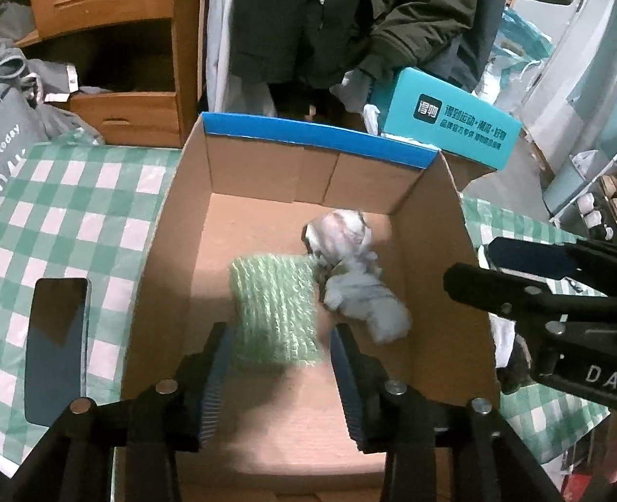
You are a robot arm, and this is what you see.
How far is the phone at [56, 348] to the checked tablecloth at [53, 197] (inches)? 7.6 inches.
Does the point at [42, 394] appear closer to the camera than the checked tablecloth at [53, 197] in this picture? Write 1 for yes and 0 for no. 1
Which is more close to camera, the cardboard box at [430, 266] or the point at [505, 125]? The cardboard box at [430, 266].
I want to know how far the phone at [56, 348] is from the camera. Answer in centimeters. 19.9 centimeters.
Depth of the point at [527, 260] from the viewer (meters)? 0.140 meters.
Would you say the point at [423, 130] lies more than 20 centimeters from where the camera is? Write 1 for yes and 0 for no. 1
